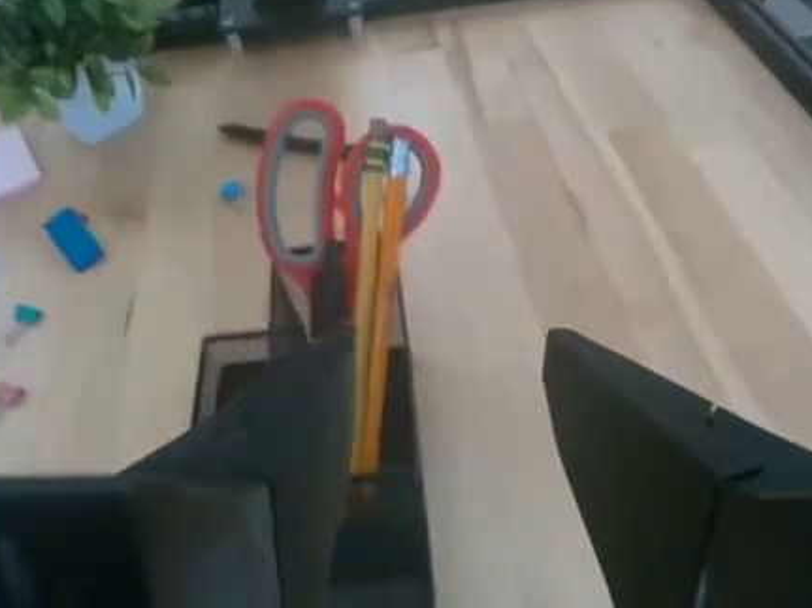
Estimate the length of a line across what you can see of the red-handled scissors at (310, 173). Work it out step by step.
Actual size: about 7.6 cm
Opposite edges: (299, 286), (318, 100)
Apparent size = sqrt((318 - 299)^2 + (286 - 100)^2) = 187 px
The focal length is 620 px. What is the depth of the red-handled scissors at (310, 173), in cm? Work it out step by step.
Depth = focal length * actual size / apparent size = 620 * 7.6 / 187 = 25.2 cm
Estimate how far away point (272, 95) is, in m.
0.50
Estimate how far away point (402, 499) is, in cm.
25.8
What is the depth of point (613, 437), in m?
0.08
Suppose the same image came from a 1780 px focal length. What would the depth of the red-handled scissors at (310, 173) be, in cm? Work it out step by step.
Depth = focal length * actual size / apparent size = 1780 * 7.6 / 187 = 72.3 cm
